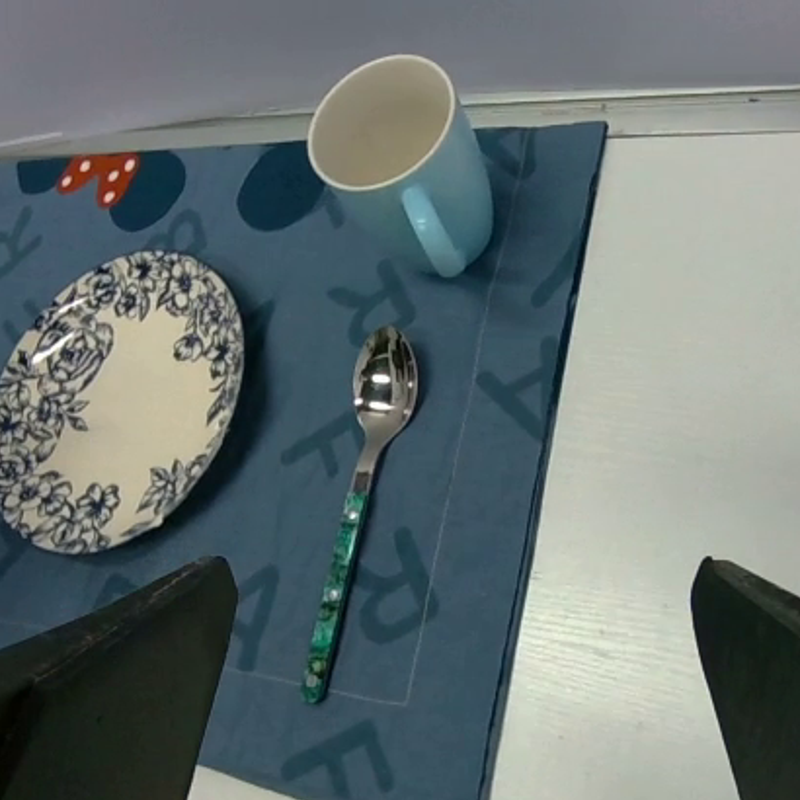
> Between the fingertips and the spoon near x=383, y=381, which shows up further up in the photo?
The spoon near x=383, y=381 is further up in the photo.
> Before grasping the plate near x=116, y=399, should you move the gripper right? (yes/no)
no
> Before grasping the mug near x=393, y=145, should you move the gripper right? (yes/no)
no
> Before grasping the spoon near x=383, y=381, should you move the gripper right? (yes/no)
no
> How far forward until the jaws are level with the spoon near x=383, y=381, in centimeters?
Looks like 23.8 cm.
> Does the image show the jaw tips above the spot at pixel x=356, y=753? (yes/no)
Yes.
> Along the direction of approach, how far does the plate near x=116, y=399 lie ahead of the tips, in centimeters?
I'd say 29.3 cm.
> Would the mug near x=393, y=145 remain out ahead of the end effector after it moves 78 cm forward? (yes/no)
no
